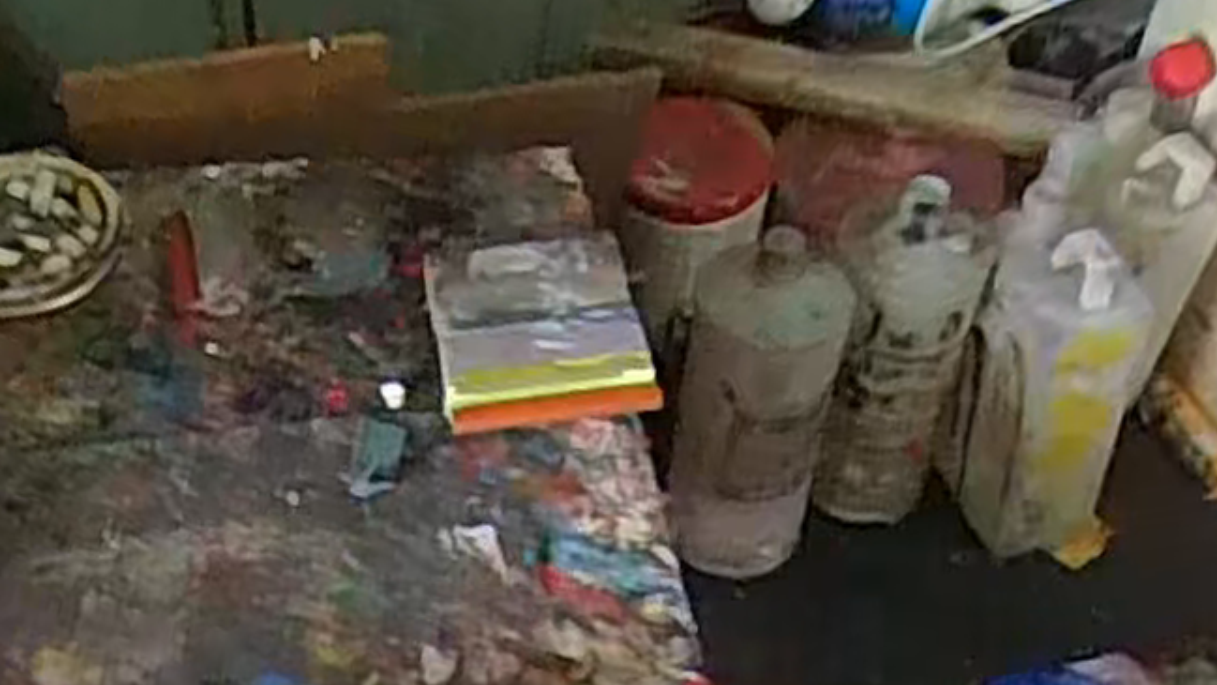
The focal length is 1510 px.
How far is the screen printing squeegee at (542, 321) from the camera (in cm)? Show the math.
Endpoints: (435, 345), (640, 319)
Physical span ≈ 8.9 cm
Span in the image = sqrt((640 - 435)^2 + (345 - 319)^2) = 207 px
Distance from the camera = focal length * physical span / span in the image = 1510 * 8.9 / 207 = 64.9 cm
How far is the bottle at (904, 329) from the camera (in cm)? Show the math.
Endpoints: (944, 178), (839, 521)
Physical span ≈ 20.6 cm
Span in the image = sqrt((944 - 839)^2 + (521 - 178)^2) = 359 px
Distance from the camera = focal length * physical span / span in the image = 1510 * 20.6 / 359 = 86.6 cm
